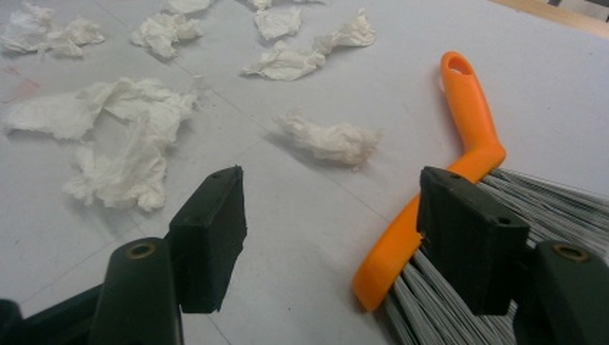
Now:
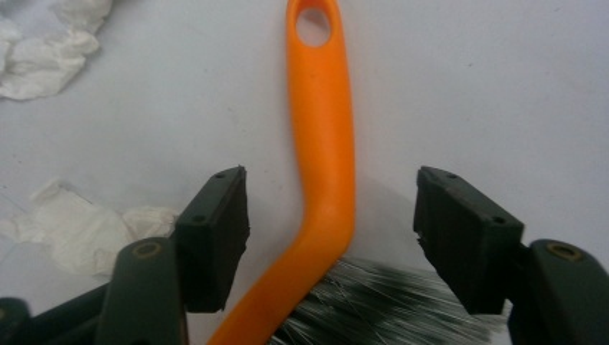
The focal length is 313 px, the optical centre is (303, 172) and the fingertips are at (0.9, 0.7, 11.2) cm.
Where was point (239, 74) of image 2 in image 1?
[407, 90]
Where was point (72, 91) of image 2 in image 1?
[302, 81]
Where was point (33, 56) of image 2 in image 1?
[292, 58]
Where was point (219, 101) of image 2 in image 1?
[396, 99]
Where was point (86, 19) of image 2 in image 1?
[326, 48]
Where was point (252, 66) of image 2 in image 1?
[415, 88]
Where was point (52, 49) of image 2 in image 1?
[303, 57]
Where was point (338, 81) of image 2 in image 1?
[478, 92]
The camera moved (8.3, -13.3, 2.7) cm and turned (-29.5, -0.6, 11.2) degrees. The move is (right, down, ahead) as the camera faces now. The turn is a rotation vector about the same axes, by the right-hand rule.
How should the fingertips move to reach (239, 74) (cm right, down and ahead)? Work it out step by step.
Same point in image 1: (407, 90)
Lens distortion: small
Without the rotation = (407, 90) rotated by (29.5, 0.6, -11.2) degrees = (406, -163)
Disparity in y = -163 - 74 = -237 px
Pixels from centre = -163 - 172 = -335 px
Depth = (focal length * move down - pixels from centre * move ahead) / disparity = (313 * (-13.3) - (-335) * 2.7) / (-237) = (-4162.9 - (-904.5)) / (-237) = -3258.4 / (-237) = 13.7 cm
Right of the camera = (x - centre x) * depth / focal length = (239 - 303) * 13.7 / 313 = -2.8 cm
Down from the camera = (y - centre y) * depth / focal length = (74 - 172) * 13.7 / 313 = -4.3 cm
From the fingertips = (right, down, depth) - fingertips = (-2.8, -4.3, 13.7) - (0.9, 0.7, 11.2) = (-3.7, -5.0, 2.5) cm
If I closed now, would that point be between the fingertips? no
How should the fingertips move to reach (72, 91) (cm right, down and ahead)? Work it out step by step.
Same point in image 1: (302, 81)
Lens distortion: small
Without the rotation = (302, 81) rotated by (29.5, 0.6, -11.2) degrees = (261, -145)
Disparity in y = -145 - 91 = -236 px
Pixels from centre = -145 - 172 = -317 px
Depth = (focal length * move down - pixels from centre * move ahead) / disparity = (313 * (-13.3) - (-317) * 2.7) / (-236) = (-4162.9 - (-855.9)) / (-236) = -3307 / (-236) = 14.0 cm
Right of the camera: about -10.5 cm
Down from the camera: about -3.7 cm
From the fingertips = (right, down, depth) - fingertips = (-10.5, -3.7, 14.0) - (0.9, 0.7, 11.2) = (-11.4, -4.4, 2.8) cm
If I closed now, would that point be between the fingertips? no
